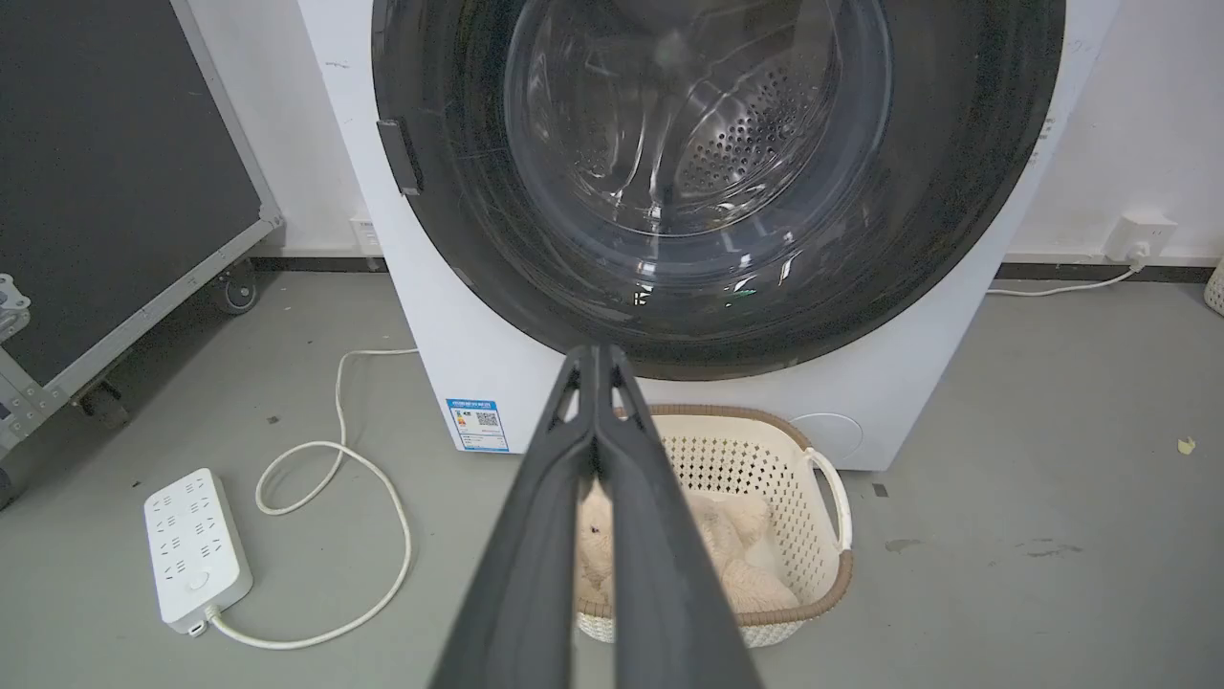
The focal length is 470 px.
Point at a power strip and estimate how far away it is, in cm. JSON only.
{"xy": [202, 572], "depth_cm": 57.4}
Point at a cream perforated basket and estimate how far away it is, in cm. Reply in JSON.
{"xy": [737, 451], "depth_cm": 59.2}
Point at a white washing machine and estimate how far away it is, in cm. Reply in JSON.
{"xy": [711, 183], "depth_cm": 44.8}
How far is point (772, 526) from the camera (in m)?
0.586
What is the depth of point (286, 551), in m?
0.622
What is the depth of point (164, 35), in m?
0.803
